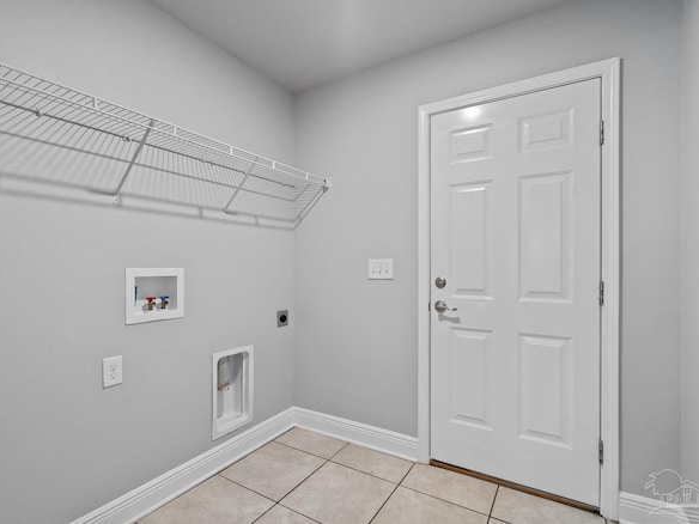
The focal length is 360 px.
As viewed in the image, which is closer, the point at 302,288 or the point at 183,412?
the point at 183,412

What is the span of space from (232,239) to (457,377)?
149 centimetres

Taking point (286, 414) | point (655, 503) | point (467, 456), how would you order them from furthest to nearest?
point (286, 414), point (467, 456), point (655, 503)

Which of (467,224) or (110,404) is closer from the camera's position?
(110,404)

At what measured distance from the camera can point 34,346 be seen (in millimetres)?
1304

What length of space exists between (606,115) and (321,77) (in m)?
1.63

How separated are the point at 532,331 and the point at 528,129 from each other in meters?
1.00

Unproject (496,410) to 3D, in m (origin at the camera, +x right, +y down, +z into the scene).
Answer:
(0.75, 0.76, 1.81)

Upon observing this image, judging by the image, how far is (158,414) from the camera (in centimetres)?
170

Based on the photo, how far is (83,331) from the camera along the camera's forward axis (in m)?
1.43

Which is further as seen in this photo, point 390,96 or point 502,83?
point 390,96

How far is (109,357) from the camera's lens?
4.96 feet

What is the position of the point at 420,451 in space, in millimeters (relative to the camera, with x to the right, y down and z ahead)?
(404, 1073, 2007)

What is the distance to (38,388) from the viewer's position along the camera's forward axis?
1.32 metres

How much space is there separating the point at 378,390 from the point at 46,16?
7.61ft

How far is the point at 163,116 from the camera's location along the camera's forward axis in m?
1.73

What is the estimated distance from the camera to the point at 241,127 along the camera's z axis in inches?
83.9

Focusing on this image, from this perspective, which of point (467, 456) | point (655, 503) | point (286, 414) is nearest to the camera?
point (655, 503)

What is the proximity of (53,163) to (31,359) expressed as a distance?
0.73 metres

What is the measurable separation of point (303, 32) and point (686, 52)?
1711 mm

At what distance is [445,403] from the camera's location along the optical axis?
6.41ft

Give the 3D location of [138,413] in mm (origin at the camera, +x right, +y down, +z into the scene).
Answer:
(-958, 687, 1619)

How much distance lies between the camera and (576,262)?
1.64 metres
